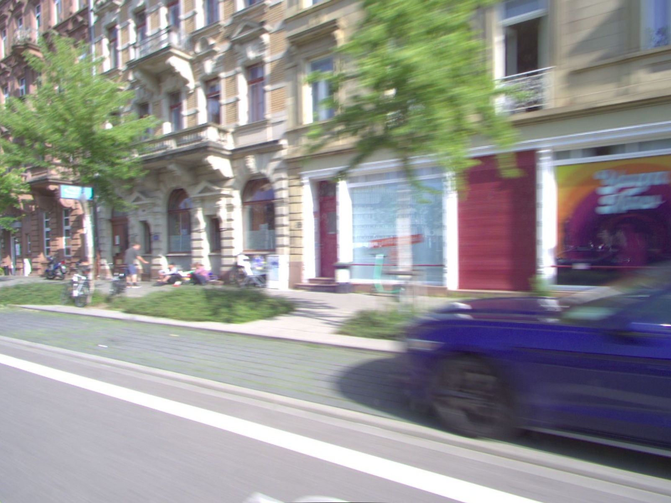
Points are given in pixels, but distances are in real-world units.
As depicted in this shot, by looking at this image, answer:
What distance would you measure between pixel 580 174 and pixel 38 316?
1359 cm

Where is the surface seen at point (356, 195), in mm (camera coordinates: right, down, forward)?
(655, -1718, 13105)

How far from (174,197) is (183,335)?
40.4ft

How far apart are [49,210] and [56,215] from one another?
1735 millimetres

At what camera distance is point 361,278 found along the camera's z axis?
12988 millimetres

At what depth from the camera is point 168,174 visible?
17549mm

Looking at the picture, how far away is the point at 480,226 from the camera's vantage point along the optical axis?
35.6 ft

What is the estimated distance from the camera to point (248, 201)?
15567mm

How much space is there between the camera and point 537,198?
1014 centimetres

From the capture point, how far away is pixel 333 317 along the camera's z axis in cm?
855

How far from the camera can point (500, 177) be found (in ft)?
34.7

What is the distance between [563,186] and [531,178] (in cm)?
73

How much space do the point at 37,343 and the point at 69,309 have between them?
3.57 meters

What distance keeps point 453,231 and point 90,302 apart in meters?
10.4

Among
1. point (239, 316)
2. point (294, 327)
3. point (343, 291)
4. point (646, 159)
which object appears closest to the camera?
point (294, 327)

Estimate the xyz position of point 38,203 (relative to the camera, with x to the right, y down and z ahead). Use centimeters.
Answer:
(-1752, -271, 2432)

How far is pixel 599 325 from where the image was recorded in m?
2.95

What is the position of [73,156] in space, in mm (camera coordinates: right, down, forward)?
(-7542, -2624, 11889)

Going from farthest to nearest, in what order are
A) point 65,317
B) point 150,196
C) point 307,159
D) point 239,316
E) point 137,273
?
point 150,196
point 137,273
point 65,317
point 239,316
point 307,159

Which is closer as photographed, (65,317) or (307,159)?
(307,159)

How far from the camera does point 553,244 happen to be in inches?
393

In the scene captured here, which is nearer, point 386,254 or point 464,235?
point 464,235
